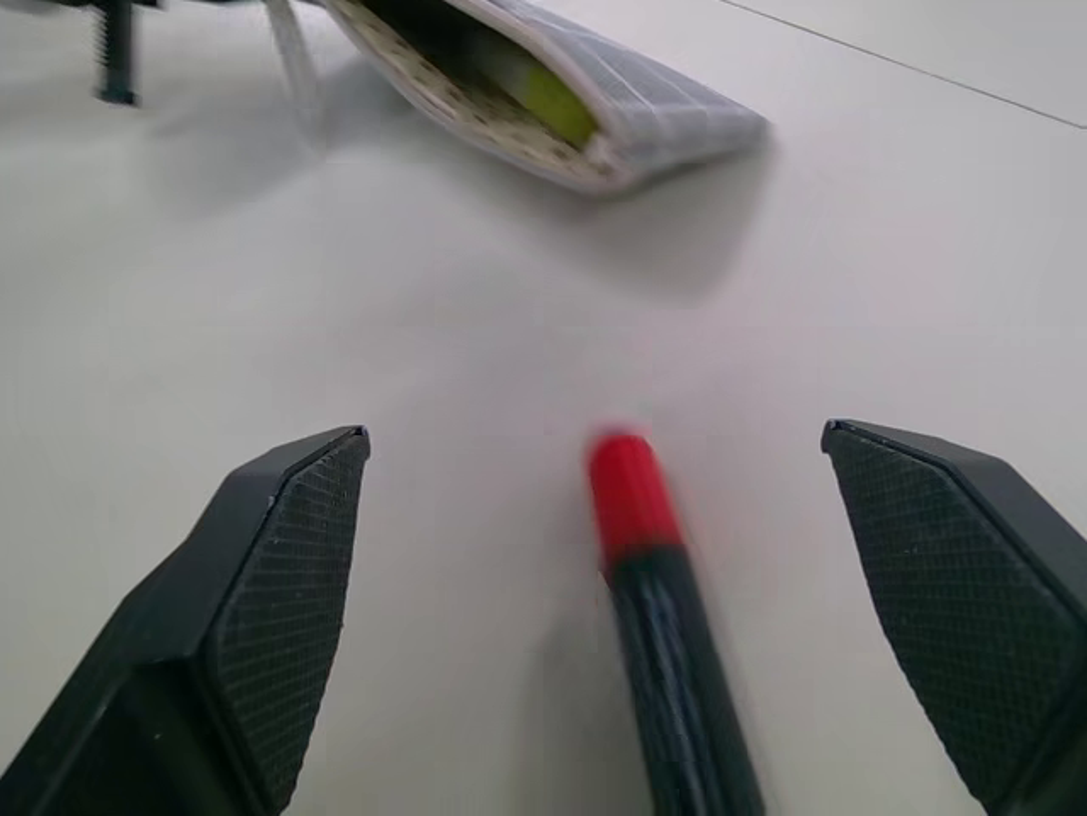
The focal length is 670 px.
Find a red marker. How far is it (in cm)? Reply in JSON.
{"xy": [697, 757], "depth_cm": 10.9}
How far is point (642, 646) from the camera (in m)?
0.120
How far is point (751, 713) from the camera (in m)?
0.124
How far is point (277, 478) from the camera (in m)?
0.074
